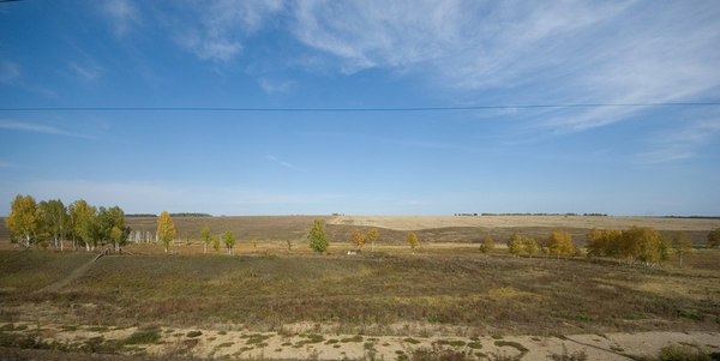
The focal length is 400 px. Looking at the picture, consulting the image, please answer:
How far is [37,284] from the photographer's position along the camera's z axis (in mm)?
49344

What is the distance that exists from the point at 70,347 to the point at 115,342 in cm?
238

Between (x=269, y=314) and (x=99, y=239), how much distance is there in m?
63.5

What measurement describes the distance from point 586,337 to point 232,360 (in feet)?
77.3

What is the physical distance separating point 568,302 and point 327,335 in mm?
27377

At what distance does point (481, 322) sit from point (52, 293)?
45584mm

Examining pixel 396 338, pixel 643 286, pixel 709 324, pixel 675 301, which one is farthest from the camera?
pixel 643 286

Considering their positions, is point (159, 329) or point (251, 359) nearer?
point (251, 359)

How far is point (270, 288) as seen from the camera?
49.9 metres

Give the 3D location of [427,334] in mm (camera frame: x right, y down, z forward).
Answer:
(4804, 10884, 28094)

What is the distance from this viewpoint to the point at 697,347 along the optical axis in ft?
85.5

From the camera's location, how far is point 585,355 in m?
23.1

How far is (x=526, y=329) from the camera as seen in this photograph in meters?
29.6

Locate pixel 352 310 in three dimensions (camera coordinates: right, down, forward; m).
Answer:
(-0.71, 11.73, 35.88)

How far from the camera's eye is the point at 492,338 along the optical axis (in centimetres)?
2692

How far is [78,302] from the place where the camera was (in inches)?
1561

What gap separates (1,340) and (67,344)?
4043 mm

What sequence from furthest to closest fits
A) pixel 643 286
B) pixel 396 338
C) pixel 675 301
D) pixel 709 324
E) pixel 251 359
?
pixel 643 286 → pixel 675 301 → pixel 709 324 → pixel 396 338 → pixel 251 359

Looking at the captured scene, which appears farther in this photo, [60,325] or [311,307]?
[311,307]

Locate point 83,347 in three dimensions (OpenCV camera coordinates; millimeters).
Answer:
(-16732, 10090, 23984)

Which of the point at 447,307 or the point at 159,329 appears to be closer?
the point at 159,329

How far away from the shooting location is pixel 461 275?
6138cm

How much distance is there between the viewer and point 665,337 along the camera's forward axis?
28.4 metres
